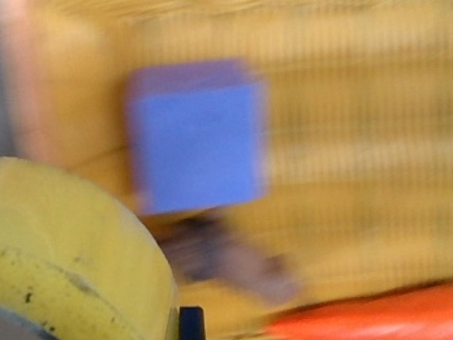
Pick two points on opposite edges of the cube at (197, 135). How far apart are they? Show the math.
True span ≈ 6.2 cm
Edge pixels: (132, 142), (260, 129)
Apparent span = √((260 - 132)² + (142 - 129)²) = 129 px
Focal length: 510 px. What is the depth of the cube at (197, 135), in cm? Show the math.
Distance from the camera = focal length · true span / apparent span = 510 · 6.2 / 129 = 24.5 cm
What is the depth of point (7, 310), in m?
0.106
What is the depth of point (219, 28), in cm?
29.0
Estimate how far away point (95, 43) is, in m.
0.276
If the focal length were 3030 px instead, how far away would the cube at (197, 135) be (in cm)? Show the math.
Distance from the camera = focal length · true span / apparent span = 3030 · 6.2 / 129 = 145.6 cm
